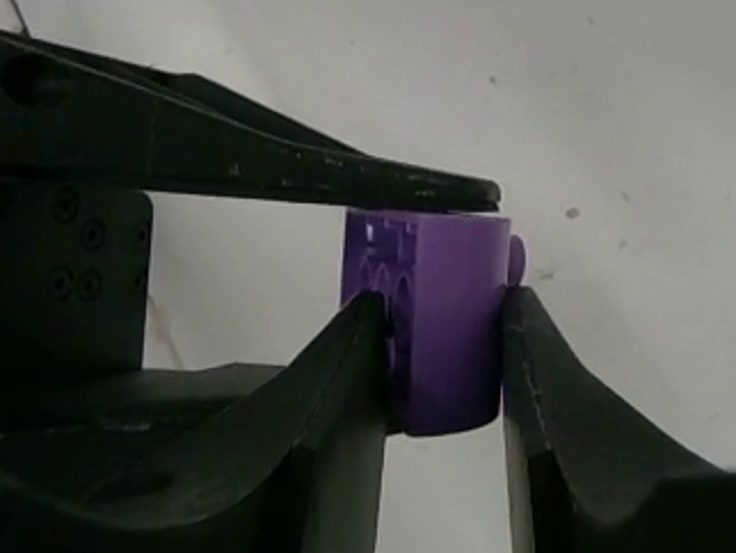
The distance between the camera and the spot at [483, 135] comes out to 37.4 cm.
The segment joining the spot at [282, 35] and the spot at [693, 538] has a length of 44.0 cm.
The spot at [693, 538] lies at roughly 3.7 cm from the camera.
